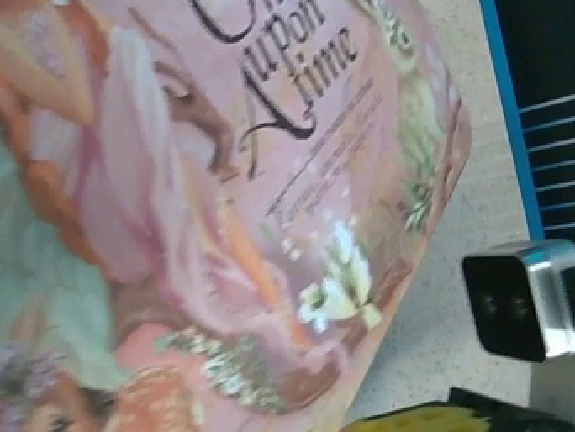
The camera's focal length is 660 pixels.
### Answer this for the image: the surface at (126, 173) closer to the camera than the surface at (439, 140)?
yes

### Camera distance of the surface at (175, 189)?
approx. 144 mm

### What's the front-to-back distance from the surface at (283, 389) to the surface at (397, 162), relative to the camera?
approx. 64 mm

